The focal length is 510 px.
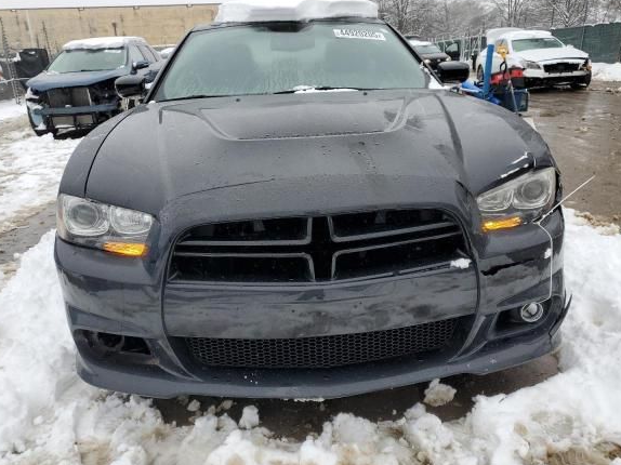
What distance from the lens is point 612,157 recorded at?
6.01 meters

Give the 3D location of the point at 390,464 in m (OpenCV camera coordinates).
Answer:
(0.26, 0.77, 1.70)

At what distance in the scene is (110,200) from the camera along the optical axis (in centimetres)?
174

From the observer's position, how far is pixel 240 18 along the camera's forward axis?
3.40 metres

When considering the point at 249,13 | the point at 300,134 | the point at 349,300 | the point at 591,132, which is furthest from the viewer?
the point at 591,132

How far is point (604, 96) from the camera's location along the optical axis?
40.4 feet

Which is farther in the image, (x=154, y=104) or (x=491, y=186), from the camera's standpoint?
(x=154, y=104)

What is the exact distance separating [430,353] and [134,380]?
103 centimetres

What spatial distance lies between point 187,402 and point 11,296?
1589 mm

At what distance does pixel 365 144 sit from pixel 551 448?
1.21 meters

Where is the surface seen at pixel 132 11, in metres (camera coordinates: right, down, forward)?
(-19.87, -24.72, 56.70)

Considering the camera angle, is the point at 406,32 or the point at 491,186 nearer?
the point at 491,186

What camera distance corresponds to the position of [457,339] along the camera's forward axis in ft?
5.87

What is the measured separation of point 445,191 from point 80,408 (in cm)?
161

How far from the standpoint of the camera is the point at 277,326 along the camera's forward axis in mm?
1628

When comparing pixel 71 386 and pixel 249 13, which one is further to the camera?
pixel 249 13

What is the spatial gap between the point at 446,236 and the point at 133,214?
1.05 m

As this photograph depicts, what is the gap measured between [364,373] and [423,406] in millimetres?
388

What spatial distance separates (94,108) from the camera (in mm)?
7935

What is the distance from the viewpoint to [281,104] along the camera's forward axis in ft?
7.80

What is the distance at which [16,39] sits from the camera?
172ft

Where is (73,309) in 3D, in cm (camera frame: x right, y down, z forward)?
(-84, 27, 181)

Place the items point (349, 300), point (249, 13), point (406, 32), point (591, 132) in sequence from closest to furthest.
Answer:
point (349, 300) < point (249, 13) < point (591, 132) < point (406, 32)
